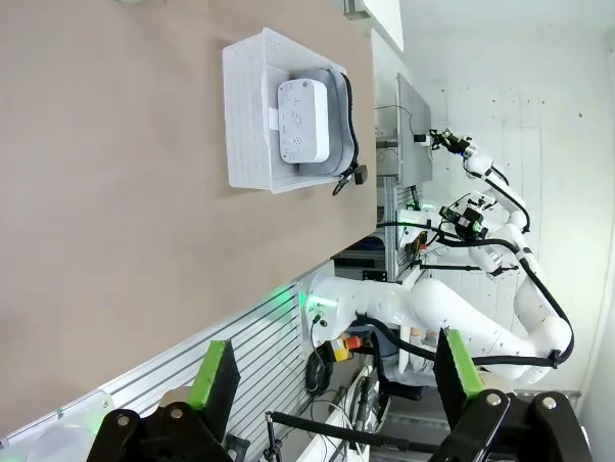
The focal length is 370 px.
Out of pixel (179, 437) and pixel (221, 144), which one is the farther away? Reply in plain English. Comparing pixel (179, 437) with pixel (221, 144), the object at greater depth is pixel (221, 144).
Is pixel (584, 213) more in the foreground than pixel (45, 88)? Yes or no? no
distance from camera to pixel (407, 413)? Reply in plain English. Measured from the camera, pixel (407, 413) is 2.985 m away.
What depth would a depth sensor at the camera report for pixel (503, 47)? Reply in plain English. The depth of pixel (503, 47) is 2.822 m.
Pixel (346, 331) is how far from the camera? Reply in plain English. From the viewpoint of this photo, pixel (346, 331) is 1.188 m away.
